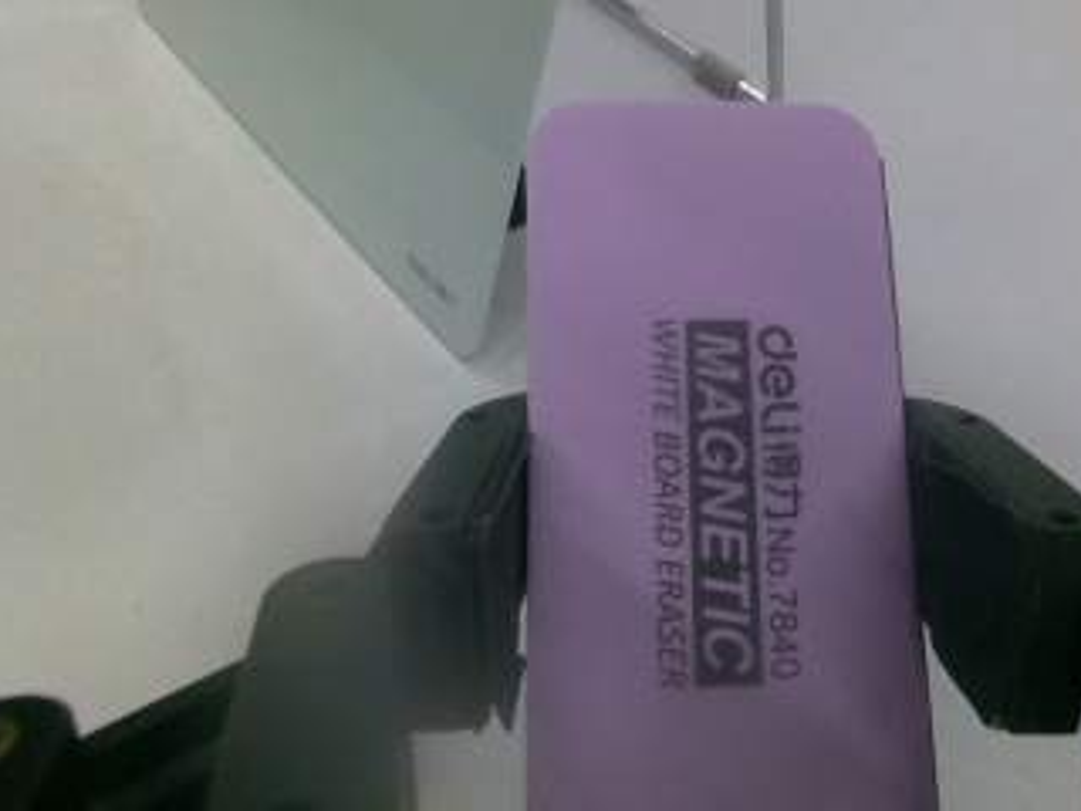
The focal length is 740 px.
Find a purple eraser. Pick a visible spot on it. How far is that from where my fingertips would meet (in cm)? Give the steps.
Where the fingertips would meet: at (705, 461), depth ≈ 11.2 cm
Purple eraser: at (731, 684), depth ≈ 8.6 cm
Ahead = object depth - fingertip depth = 8.6 - 11.2 = -2.6 cm
Right of the fingertips ≈ 0.1 cm
Down from the fingertips ≈ 2.4 cm
Straight-line distance = sqrt(ahead^2 + right^2 + down^2) = sqrt((-2.6)^2 + 0.1^2 + 2.4^2) = 3.5 cm
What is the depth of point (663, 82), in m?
0.265
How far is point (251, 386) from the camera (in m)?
0.190
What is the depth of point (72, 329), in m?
0.197
